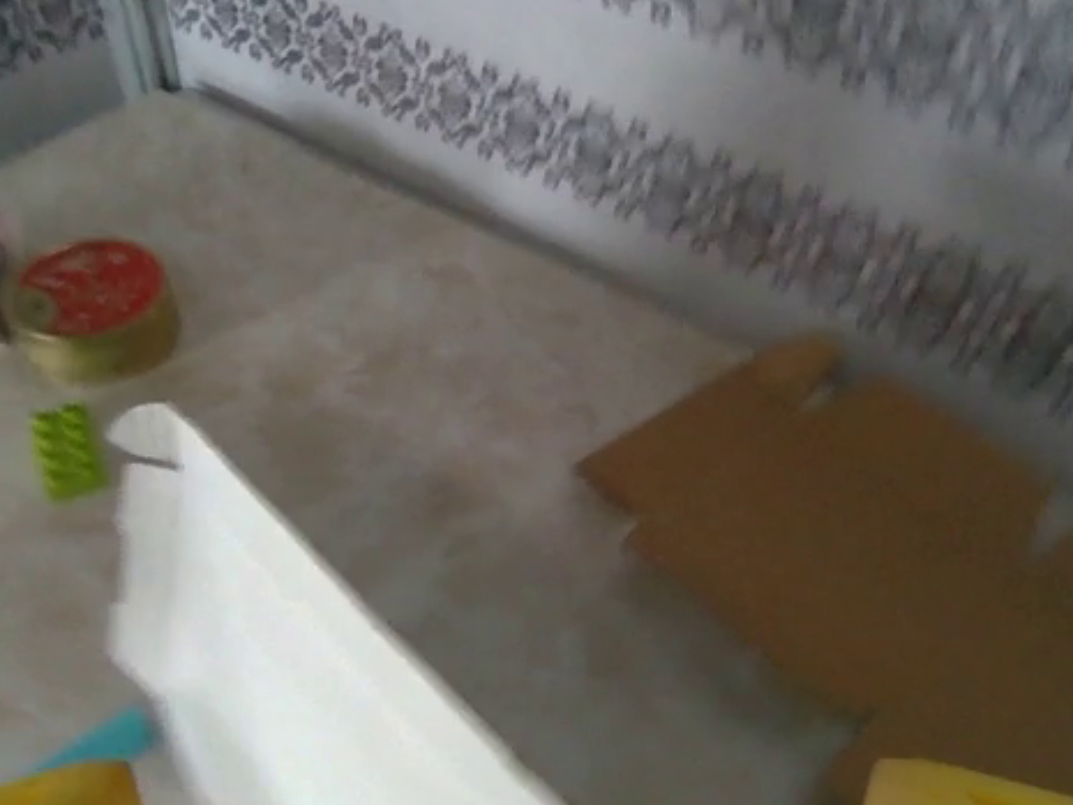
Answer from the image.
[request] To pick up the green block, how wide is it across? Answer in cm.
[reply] 3.1
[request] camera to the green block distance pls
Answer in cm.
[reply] 49.9
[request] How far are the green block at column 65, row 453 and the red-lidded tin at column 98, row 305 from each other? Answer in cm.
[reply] 9.7
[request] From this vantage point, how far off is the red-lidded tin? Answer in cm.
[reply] 53.9
